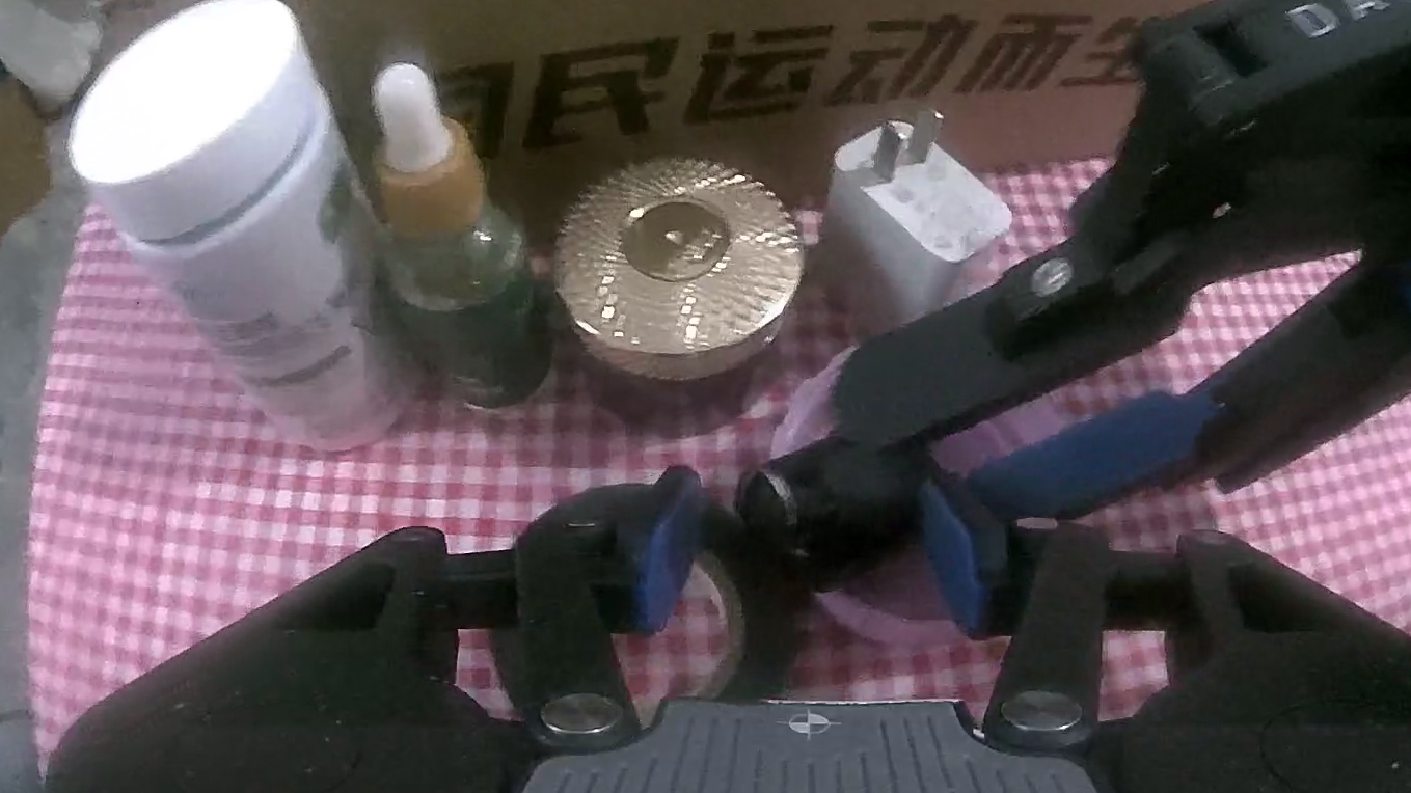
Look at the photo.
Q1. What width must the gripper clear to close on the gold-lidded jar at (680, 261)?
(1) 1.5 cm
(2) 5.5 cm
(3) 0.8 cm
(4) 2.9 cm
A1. 2

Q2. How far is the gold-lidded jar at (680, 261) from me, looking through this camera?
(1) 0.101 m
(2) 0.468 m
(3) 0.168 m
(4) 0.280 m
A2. 3

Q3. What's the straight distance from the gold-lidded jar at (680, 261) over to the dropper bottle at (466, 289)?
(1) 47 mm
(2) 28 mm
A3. 1

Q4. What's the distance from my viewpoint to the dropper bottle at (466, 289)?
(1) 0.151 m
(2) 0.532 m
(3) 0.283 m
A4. 1

